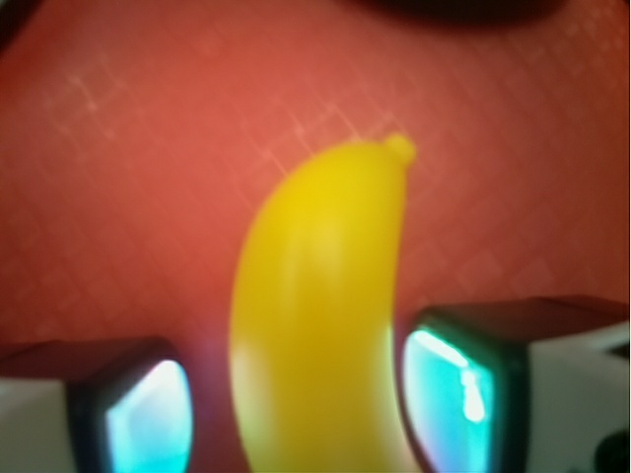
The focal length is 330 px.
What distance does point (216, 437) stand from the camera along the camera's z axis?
0.207 ft

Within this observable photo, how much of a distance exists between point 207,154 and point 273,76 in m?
0.021

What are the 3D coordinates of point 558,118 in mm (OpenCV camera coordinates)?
(56, -27, 66)

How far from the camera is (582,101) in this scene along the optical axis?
6.6cm

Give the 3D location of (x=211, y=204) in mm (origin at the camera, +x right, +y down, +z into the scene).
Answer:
(-18, -7, 65)

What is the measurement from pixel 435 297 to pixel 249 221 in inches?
1.56

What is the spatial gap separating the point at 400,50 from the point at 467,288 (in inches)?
2.02

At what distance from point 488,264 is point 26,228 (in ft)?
0.319

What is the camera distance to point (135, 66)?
0.067 m

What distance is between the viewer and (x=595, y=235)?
0.064 metres

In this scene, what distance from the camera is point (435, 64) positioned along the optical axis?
66mm

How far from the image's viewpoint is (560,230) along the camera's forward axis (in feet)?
0.210

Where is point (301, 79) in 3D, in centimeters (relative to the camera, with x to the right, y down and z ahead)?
(0.0, -3.4, 6.7)

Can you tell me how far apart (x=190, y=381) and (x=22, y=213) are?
51 millimetres

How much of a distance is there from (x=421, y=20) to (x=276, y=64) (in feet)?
0.108

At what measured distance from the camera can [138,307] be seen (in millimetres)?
65

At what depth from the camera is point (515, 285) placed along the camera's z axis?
0.064 m

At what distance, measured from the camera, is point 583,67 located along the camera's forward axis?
0.066m
